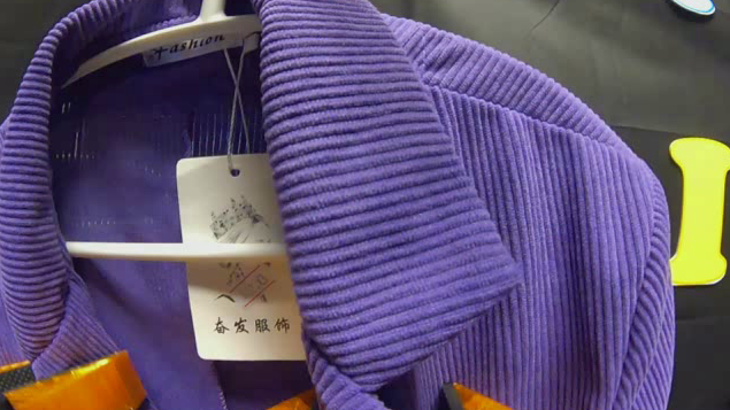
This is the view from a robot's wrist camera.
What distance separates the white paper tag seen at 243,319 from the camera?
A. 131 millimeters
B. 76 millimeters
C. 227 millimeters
A.
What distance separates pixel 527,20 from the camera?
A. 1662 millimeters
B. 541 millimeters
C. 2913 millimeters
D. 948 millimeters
B.
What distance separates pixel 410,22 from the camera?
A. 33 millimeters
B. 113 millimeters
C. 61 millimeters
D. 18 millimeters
B.
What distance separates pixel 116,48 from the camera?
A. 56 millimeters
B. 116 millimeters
B.
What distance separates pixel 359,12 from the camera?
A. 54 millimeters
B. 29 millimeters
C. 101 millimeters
C.
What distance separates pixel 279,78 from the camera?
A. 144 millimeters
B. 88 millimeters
B.
